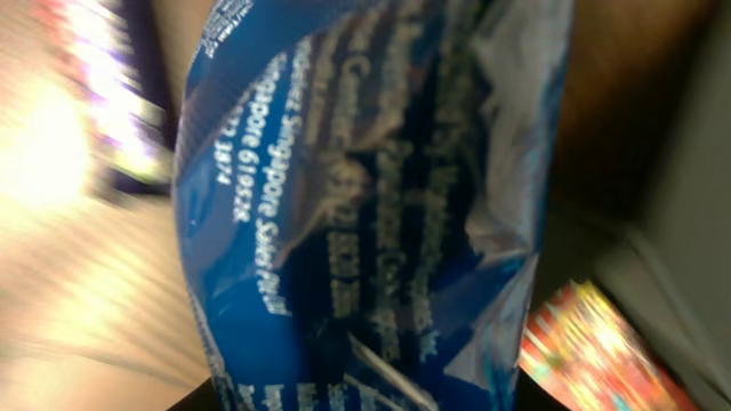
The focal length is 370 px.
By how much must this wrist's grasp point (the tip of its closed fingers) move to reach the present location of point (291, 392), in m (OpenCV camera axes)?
(-0.011, -0.006, -0.040)

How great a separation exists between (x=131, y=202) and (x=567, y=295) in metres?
0.207

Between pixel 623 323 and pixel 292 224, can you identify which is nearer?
pixel 292 224

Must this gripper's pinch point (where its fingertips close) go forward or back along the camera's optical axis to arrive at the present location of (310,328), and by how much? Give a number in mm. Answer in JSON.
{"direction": "back", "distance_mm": 40}

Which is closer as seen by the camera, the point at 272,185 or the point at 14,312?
the point at 272,185

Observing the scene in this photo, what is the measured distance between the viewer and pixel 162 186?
0.523 ft

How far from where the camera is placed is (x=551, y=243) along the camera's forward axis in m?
0.179

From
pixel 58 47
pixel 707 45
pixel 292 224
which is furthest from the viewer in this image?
pixel 707 45

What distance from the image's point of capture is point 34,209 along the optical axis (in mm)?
154

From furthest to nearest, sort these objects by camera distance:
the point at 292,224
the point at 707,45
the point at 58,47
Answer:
the point at 707,45
the point at 58,47
the point at 292,224

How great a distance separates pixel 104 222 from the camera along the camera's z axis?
0.531ft

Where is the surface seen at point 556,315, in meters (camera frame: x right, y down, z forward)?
(0.092, 0.054, 0.180)

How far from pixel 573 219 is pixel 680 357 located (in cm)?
8.8

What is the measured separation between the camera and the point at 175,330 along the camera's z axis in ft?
0.619

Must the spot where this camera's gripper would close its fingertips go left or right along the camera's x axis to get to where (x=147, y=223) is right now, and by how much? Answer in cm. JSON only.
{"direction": "left", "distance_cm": 9.8}

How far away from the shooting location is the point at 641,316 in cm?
18.9

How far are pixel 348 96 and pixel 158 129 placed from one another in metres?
0.126

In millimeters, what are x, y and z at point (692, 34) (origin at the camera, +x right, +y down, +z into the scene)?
(150, -79, 170)

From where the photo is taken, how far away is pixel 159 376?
0.197m

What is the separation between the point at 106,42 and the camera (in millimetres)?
137

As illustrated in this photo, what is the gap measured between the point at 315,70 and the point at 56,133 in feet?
0.474

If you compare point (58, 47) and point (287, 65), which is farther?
point (58, 47)

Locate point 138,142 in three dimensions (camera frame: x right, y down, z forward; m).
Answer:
(-0.095, -0.026, 0.152)

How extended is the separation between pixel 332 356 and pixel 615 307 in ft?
0.620

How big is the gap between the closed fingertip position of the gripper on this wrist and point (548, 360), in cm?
13.2

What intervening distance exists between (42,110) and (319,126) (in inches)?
5.78

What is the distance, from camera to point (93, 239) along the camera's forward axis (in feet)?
0.536
